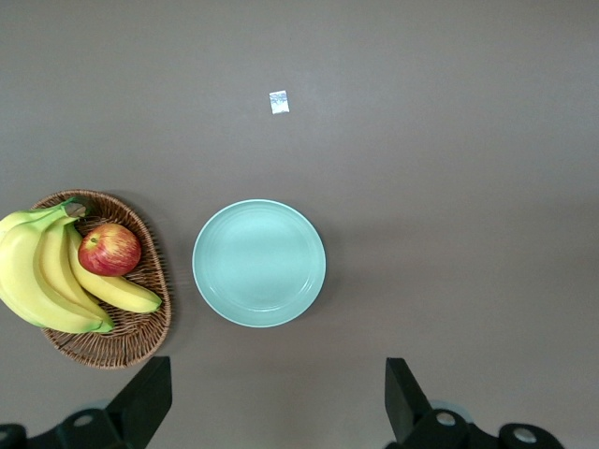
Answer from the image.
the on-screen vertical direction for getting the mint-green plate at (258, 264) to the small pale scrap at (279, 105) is up
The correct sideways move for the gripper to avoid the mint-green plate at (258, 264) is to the right.
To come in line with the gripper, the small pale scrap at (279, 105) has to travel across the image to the right.
